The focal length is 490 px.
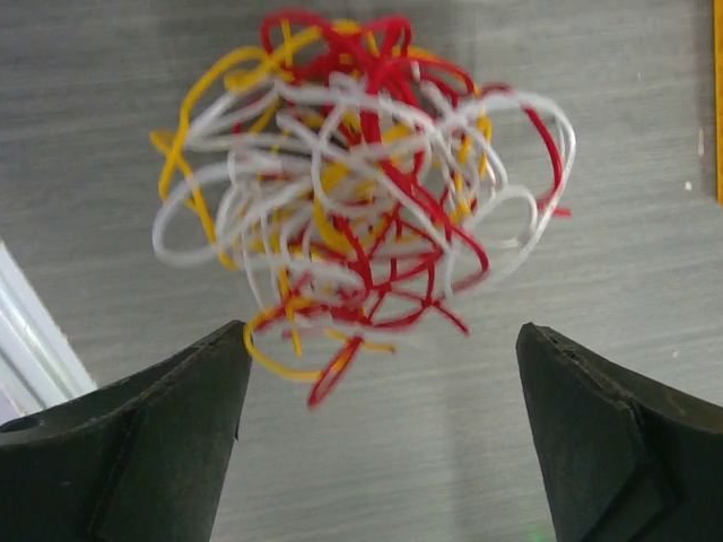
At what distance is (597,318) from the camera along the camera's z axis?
0.217 m

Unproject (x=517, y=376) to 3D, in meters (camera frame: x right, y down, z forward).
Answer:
(0.077, 0.052, 0.235)

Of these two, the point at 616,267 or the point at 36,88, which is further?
the point at 616,267

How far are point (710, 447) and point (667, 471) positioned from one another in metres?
0.012

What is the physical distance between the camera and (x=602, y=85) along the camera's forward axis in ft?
0.499

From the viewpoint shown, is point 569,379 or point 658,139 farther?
point 658,139

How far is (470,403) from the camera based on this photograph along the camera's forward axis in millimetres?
245

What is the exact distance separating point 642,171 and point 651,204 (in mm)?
17

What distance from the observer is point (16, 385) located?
0.210 meters

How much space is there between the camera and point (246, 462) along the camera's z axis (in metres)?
0.255

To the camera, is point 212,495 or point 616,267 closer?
point 212,495

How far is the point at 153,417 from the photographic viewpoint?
3.47 inches

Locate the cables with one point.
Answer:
(364, 180)

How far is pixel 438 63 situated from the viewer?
14.0 centimetres

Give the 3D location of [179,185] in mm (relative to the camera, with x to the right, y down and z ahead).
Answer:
(-58, -27, 160)

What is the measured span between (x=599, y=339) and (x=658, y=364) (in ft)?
0.149

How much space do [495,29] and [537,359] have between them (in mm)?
96

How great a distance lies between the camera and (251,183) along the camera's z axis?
16.0 cm
